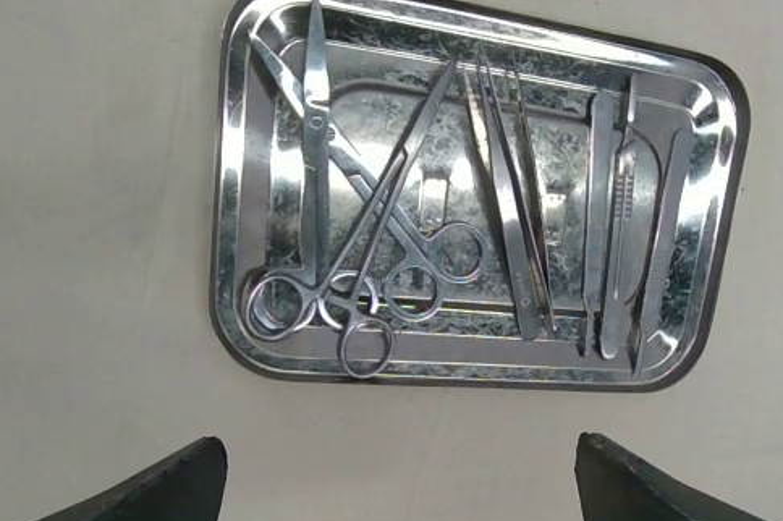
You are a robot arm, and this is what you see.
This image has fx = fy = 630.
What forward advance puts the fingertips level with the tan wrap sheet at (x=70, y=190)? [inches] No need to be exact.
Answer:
Approximately 5 in.
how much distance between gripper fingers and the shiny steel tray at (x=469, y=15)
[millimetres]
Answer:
Approximately 202 mm.
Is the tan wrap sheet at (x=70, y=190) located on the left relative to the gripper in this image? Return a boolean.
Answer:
True
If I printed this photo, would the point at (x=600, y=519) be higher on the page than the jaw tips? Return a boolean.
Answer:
False.
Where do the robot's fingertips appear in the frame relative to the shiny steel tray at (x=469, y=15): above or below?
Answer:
Below.
